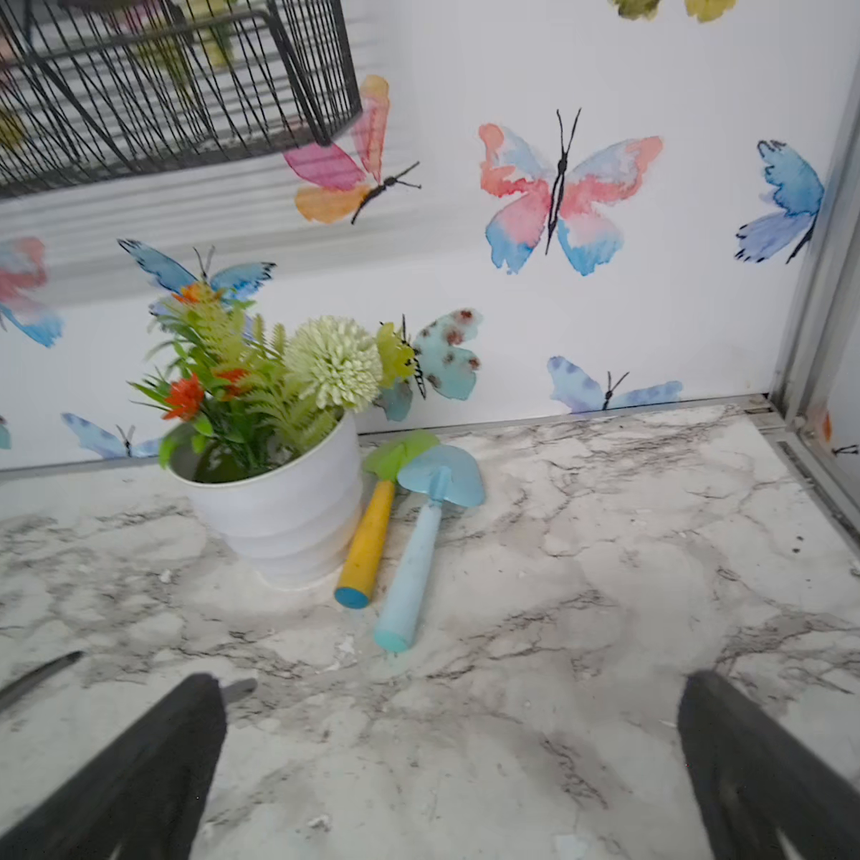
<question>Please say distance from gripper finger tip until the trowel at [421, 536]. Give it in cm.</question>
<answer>25.5 cm</answer>
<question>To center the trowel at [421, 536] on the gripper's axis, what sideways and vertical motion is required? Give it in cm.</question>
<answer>Left: 1.8 cm, down: 13.3 cm</answer>
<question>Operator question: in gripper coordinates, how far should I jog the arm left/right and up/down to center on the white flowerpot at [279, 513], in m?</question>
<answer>Left: 0.107 m, down: 0.093 m</answer>
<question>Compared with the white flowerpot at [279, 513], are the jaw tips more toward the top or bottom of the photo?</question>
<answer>Bottom</answer>
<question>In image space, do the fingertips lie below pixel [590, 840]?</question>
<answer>No</answer>
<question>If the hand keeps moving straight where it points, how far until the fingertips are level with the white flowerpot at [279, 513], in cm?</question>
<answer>18.6 cm</answer>
